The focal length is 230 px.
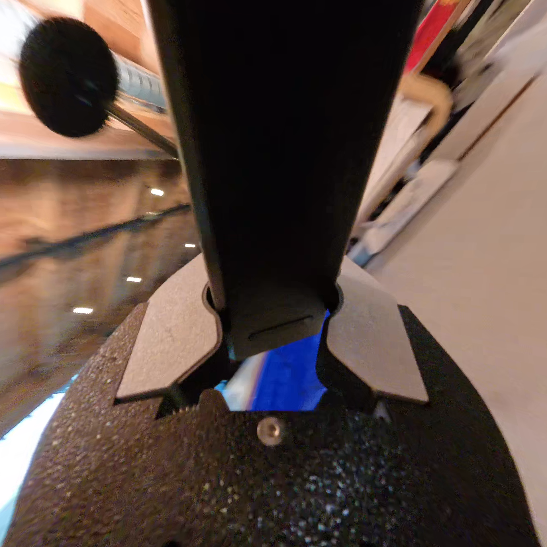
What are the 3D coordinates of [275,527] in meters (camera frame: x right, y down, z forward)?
(0.000, 0.041, 0.037)

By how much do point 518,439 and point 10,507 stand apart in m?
6.885

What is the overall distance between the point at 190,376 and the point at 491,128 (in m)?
0.590

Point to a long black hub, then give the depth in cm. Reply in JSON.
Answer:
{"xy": [278, 153], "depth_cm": 5.0}

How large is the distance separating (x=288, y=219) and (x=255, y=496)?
59 millimetres

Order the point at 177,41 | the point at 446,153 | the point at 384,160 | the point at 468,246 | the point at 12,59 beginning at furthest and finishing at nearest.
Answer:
the point at 12,59, the point at 446,153, the point at 384,160, the point at 468,246, the point at 177,41

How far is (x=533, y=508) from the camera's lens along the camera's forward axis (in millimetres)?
133

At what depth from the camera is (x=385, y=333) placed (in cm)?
7.7

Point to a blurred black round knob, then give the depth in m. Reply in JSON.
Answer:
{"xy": [68, 78], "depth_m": 0.843}

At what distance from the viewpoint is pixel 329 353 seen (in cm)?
7.0

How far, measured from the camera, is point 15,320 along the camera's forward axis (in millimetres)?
3215

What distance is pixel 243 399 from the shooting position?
0.716 m

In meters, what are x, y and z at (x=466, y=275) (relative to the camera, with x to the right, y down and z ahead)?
(0.226, 0.003, 0.269)

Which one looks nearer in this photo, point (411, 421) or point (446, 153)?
point (411, 421)

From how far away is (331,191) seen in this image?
0.201ft

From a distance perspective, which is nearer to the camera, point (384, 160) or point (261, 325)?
point (261, 325)

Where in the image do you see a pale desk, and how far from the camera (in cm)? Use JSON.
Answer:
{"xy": [473, 266], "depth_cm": 26.8}

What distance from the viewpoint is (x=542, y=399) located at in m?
0.155

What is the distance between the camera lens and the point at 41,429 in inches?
170.99

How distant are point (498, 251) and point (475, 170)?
20.2 cm
